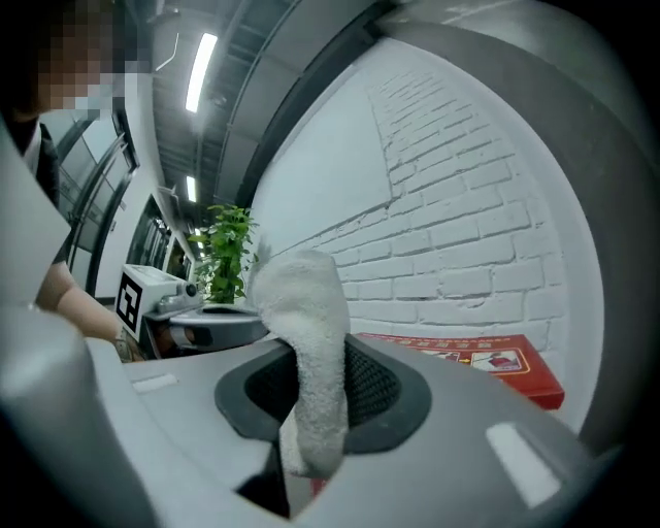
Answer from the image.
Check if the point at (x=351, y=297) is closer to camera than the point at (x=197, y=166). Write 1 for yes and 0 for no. 1
